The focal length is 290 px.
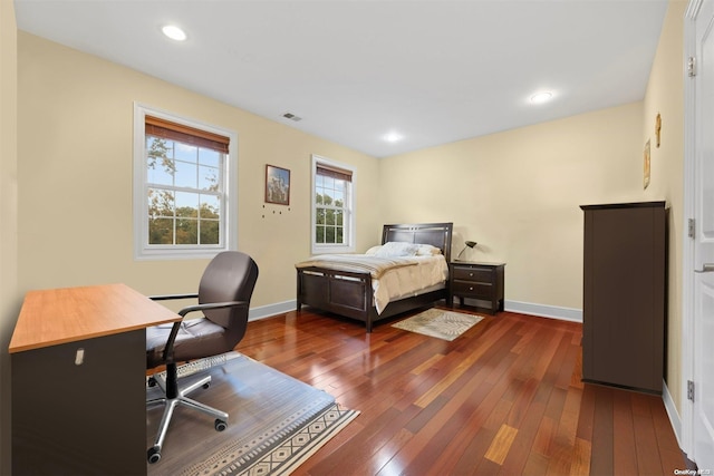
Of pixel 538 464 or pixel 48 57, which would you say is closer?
pixel 538 464

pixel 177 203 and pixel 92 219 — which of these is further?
pixel 177 203

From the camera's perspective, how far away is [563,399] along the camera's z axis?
1919 millimetres

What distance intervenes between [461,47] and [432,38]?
0.95 ft

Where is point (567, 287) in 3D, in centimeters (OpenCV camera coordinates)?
(276, 64, 375)

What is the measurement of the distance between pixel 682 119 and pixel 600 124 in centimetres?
245

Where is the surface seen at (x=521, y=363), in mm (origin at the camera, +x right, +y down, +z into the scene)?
(1417, 1086, 2461)

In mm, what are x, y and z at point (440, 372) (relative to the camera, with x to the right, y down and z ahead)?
(669, 1086, 2299)

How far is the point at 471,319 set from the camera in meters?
3.75

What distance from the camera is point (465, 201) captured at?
4.67 metres

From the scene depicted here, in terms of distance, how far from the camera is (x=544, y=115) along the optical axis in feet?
12.2

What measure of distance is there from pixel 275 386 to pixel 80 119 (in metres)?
2.83

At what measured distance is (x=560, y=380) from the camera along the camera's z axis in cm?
217

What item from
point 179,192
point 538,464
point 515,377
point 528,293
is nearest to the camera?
point 538,464

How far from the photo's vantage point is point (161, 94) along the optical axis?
2982 mm

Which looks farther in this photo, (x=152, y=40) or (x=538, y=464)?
(x=152, y=40)

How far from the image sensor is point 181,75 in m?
2.89

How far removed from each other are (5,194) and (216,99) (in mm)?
2589

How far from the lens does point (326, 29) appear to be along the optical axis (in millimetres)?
2217

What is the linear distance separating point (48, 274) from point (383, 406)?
9.49 ft

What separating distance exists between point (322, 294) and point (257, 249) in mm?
1072

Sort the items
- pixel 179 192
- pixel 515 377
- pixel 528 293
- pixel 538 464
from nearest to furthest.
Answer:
1. pixel 538 464
2. pixel 515 377
3. pixel 179 192
4. pixel 528 293

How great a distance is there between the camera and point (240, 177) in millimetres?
3627
